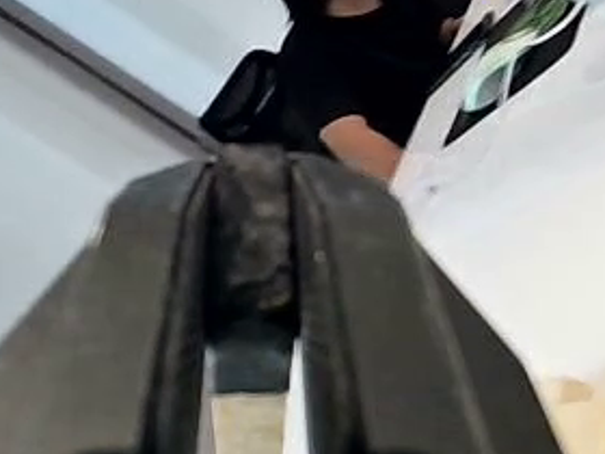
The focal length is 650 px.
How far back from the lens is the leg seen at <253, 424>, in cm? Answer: About 10 cm.
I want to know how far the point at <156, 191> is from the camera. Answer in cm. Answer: 8 cm from the camera.
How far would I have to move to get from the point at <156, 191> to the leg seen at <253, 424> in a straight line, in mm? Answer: ~43 mm
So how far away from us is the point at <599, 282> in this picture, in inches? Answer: Looks like 17 in.
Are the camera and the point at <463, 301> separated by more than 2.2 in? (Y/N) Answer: Y
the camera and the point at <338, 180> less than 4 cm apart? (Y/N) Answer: N
